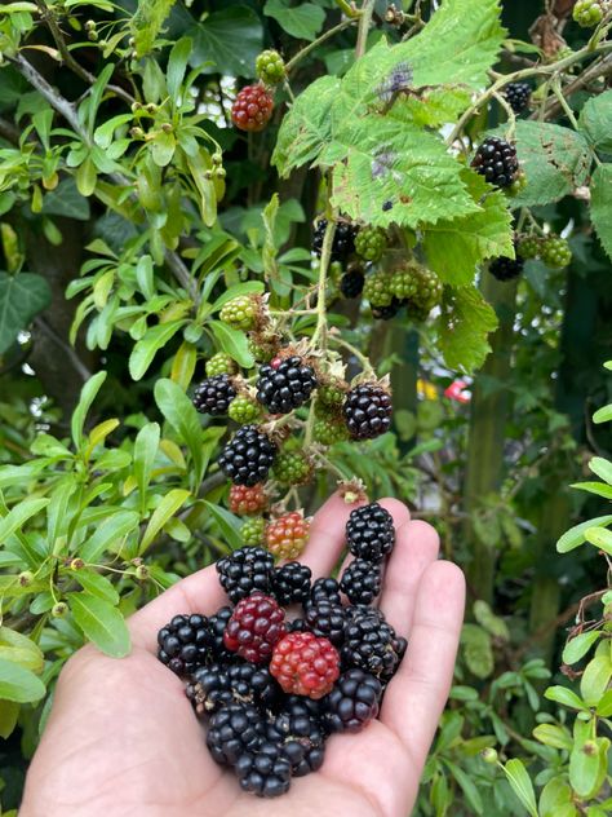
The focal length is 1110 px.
narrower than 14 centimeters, the handful of blackberries?
Yes
What would you say the width of the red unripe blackberry at 305,665 is?
2.1 centimeters
Range to the handful of blackberries?
33.5 centimeters
